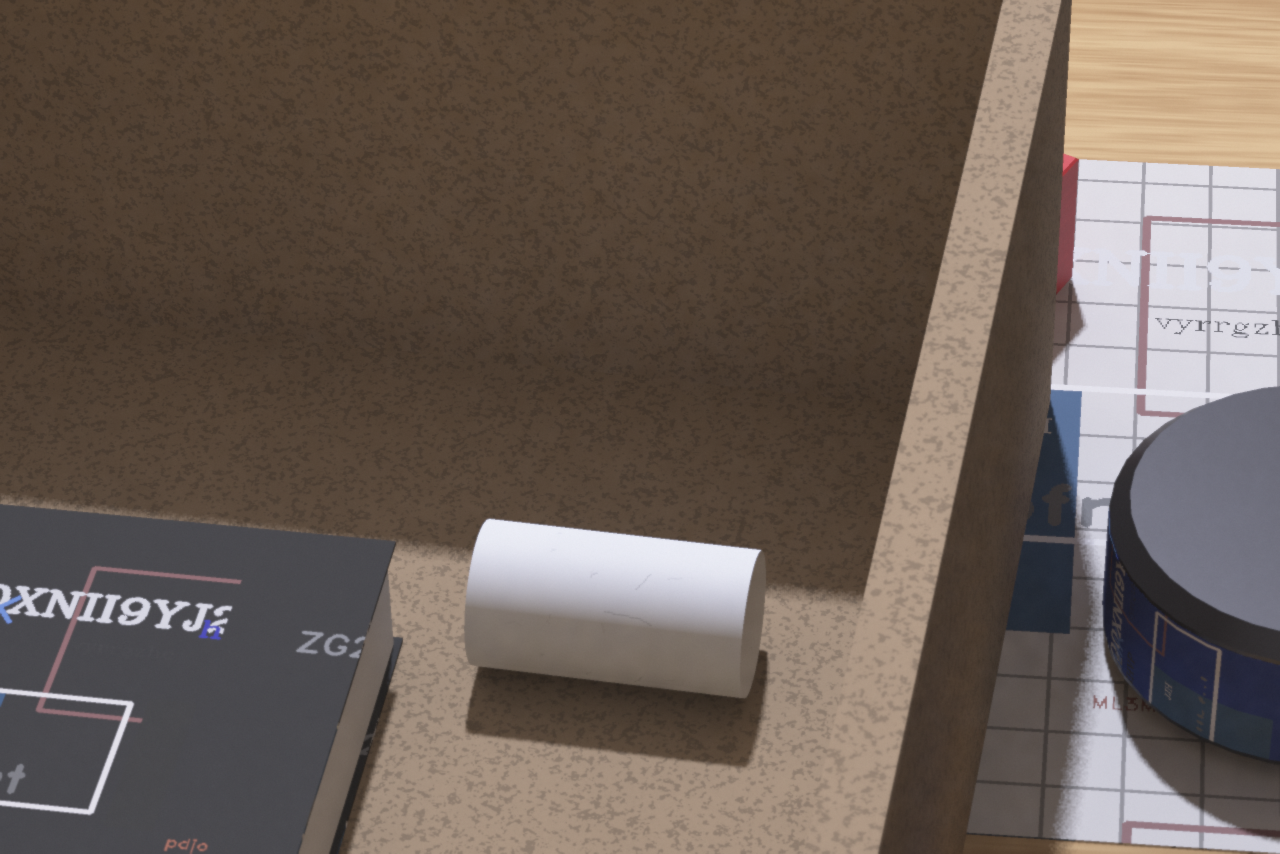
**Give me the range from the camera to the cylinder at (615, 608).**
roughly 829 millimeters

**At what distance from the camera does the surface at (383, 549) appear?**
roughly 840 millimeters

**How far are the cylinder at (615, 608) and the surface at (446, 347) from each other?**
roughly 120 millimeters

